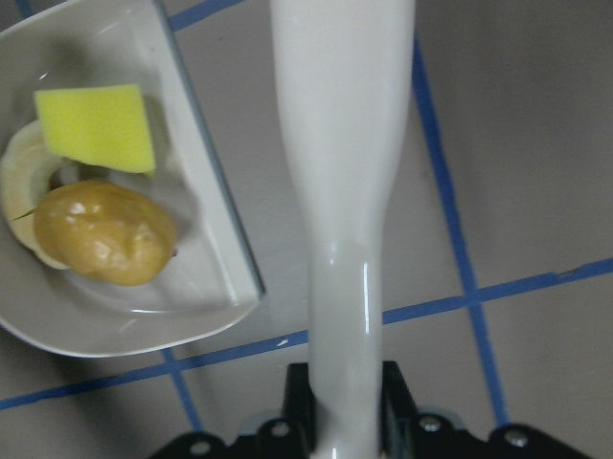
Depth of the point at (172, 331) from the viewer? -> Its depth is about 34.4 centimeters.
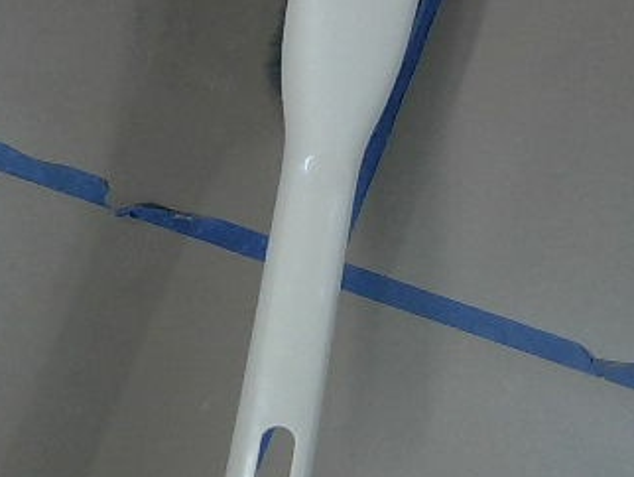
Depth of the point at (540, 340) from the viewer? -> Its depth is about 35.8 centimeters.
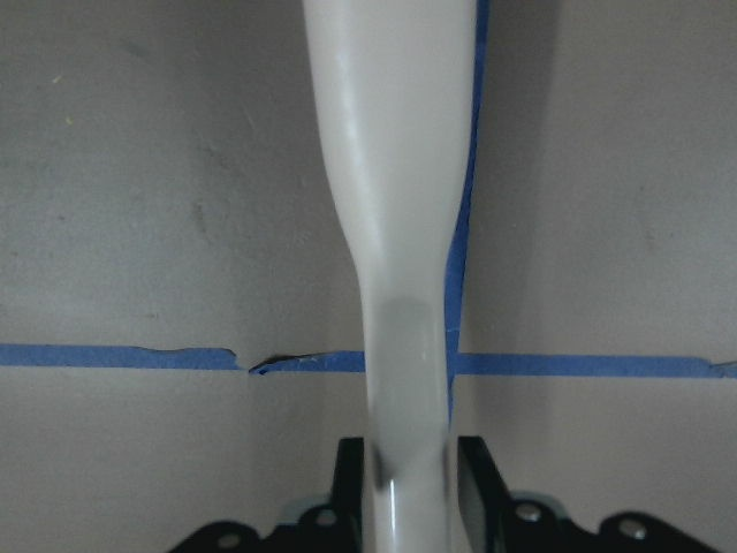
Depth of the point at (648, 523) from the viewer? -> Its depth is about 10.5 centimeters.
